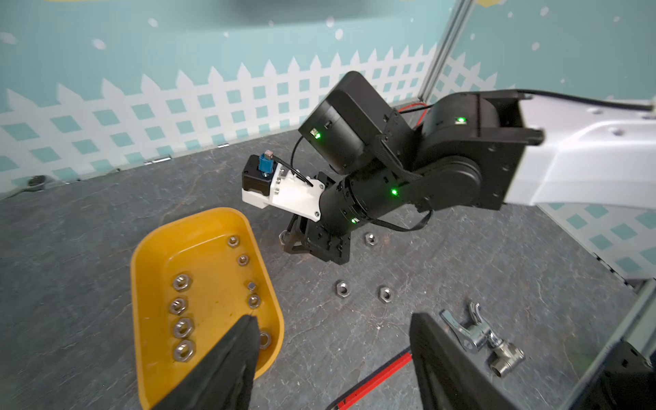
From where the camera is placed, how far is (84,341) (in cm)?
32.3

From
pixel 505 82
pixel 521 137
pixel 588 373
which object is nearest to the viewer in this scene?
pixel 521 137

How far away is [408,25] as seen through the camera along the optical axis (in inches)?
24.75

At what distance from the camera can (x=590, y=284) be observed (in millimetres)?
465

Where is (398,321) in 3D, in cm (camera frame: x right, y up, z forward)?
(11.3, -19.2, 38.4)

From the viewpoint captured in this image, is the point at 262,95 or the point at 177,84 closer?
the point at 177,84

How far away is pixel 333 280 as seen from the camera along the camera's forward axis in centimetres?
41.0

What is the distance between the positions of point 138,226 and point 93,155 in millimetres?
192

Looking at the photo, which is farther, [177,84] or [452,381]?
[177,84]

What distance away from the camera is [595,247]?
21.23 inches

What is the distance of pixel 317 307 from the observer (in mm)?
381

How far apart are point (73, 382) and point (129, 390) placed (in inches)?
2.84

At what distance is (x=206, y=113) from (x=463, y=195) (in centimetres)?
56.1

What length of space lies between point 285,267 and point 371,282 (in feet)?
0.523

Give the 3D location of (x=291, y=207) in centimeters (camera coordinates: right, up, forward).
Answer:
(-4.4, -0.9, 26.0)

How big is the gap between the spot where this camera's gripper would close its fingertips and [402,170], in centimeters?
13.0

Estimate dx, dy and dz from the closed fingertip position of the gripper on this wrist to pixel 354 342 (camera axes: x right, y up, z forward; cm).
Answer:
(3.8, -16.0, 26.3)

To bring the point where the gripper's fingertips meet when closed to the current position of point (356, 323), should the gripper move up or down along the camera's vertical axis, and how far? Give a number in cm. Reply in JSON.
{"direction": "down", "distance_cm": 14.0}

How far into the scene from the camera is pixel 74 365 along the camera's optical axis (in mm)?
308

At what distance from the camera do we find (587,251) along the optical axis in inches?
20.09

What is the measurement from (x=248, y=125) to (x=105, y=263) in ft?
1.290

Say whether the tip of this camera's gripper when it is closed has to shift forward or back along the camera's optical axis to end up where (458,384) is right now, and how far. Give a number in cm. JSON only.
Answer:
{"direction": "back", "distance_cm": 3.4}

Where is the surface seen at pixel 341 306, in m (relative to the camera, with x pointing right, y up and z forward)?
(0.018, -0.170, 0.387)

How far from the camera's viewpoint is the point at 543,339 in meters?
0.393

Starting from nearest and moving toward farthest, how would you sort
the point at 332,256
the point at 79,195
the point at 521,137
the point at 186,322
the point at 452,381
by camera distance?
1. the point at 452,381
2. the point at 521,137
3. the point at 332,256
4. the point at 186,322
5. the point at 79,195

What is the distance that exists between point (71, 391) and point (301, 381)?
293 millimetres
